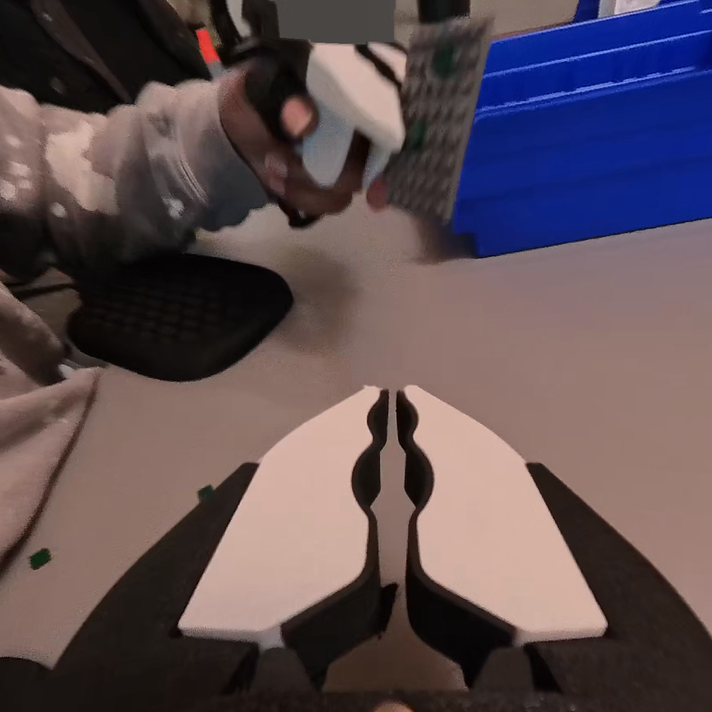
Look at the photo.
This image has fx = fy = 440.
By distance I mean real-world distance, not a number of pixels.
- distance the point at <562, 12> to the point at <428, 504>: 34.7 inches
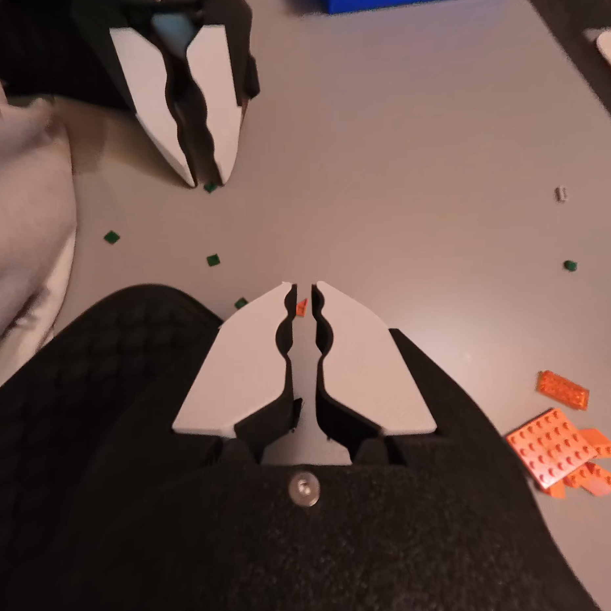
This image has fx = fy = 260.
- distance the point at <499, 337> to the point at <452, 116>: 9.0 inches
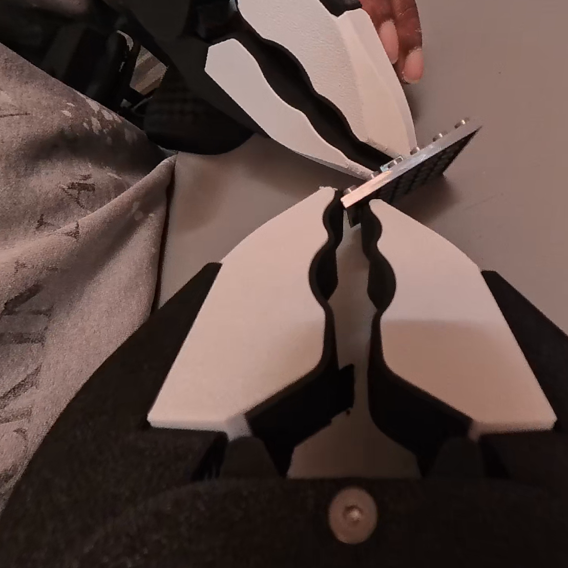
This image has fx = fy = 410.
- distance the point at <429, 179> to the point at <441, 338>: 4.2 inches
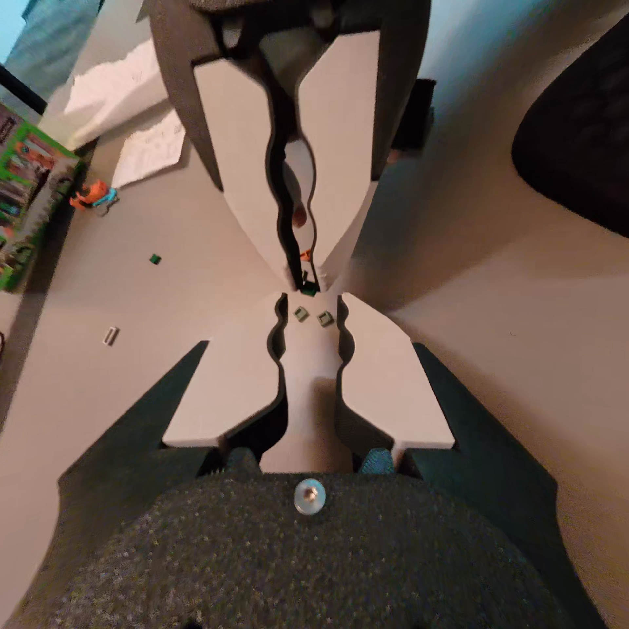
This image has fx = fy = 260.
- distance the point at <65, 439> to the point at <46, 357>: 3.6 inches
